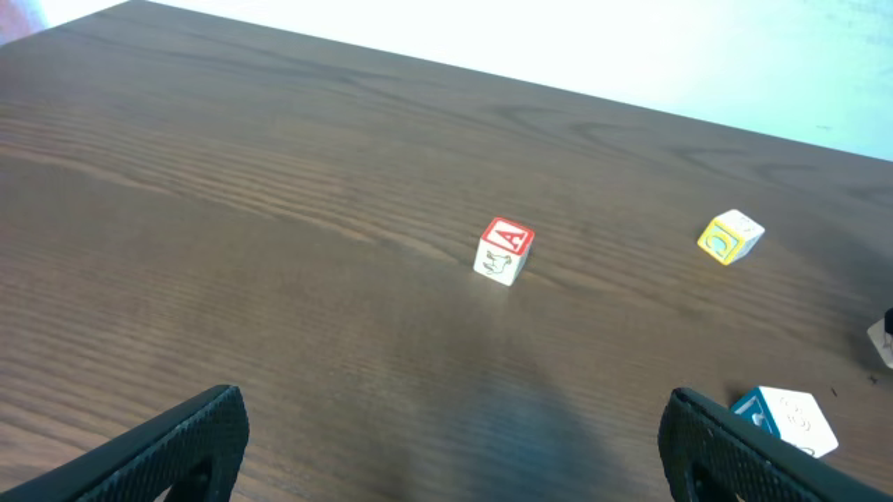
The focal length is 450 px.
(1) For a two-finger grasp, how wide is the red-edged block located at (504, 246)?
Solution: 3.3 cm
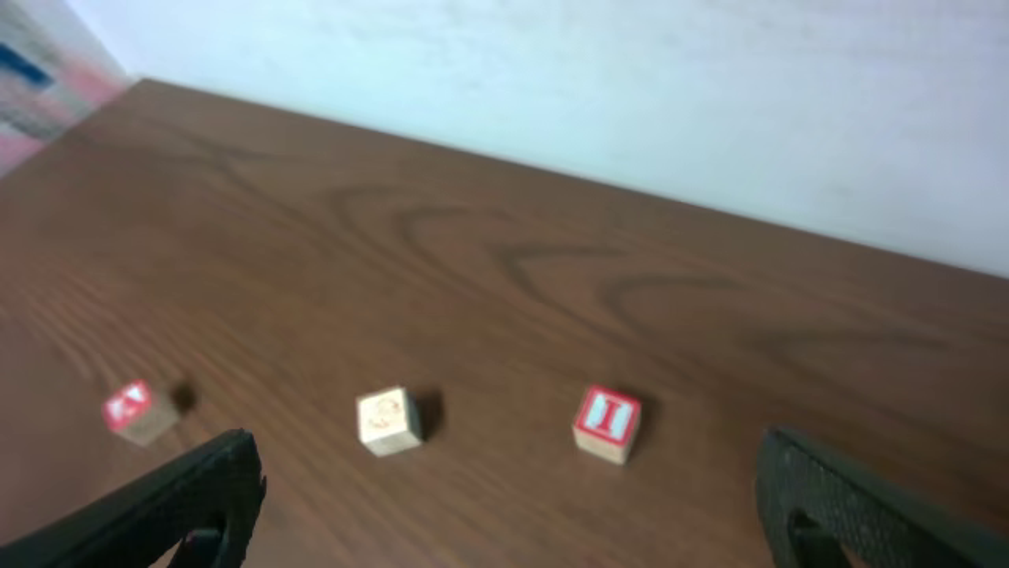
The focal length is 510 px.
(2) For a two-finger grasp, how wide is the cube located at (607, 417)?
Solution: 3.2 cm
